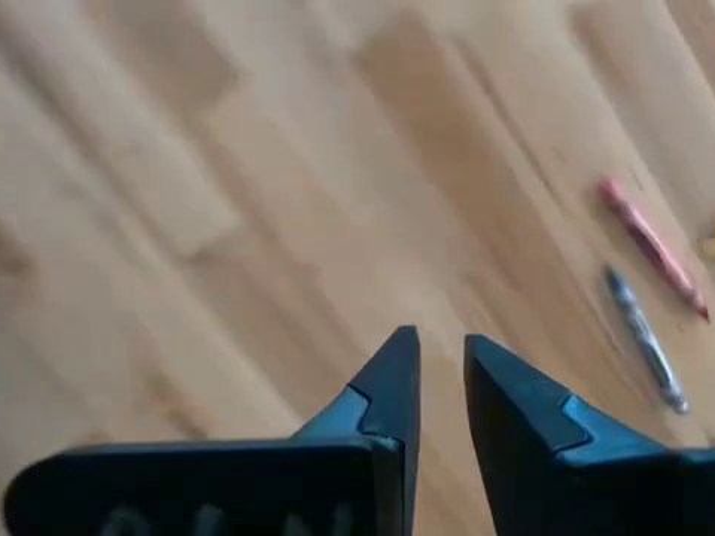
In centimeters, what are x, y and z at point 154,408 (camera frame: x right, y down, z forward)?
(-10.9, 7.6, 27.2)

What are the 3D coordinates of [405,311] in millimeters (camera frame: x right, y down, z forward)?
(26, 23, 250)

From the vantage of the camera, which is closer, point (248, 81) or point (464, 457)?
point (248, 81)

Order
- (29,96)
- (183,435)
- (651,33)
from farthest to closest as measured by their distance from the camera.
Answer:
(183,435), (29,96), (651,33)

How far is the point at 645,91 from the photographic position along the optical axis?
0.713 ft

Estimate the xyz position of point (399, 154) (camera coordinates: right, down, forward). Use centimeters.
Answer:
(2.1, -5.5, 23.4)

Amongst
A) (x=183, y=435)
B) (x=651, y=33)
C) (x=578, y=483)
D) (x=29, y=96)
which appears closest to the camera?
(x=578, y=483)

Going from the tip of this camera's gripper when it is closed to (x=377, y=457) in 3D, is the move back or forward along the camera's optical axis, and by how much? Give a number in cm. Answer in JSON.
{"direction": "back", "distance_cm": 6.3}

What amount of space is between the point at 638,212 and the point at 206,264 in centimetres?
21.9

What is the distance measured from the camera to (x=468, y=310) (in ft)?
0.810

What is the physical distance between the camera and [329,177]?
0.783 ft

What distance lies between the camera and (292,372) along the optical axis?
0.859 ft

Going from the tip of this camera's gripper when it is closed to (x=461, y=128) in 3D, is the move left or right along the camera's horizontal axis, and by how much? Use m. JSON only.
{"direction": "right", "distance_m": 0.028}

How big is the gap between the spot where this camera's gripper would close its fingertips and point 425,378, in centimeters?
15.5

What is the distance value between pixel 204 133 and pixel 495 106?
139 mm

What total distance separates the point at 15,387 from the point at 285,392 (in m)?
0.144

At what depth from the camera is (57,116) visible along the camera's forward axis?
0.243 metres

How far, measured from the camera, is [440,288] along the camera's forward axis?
246 millimetres

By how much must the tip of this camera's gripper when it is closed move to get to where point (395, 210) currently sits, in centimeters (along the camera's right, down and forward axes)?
(-0.2, -4.7, 13.2)

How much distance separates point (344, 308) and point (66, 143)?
155mm

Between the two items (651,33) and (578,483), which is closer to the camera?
(578,483)

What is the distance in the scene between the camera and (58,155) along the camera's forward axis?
247mm

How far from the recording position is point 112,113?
0.241 metres

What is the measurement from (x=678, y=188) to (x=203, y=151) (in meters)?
0.234

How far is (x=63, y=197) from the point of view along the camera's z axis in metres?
0.251

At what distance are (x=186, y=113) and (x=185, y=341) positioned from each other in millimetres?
115

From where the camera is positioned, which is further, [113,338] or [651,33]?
[113,338]
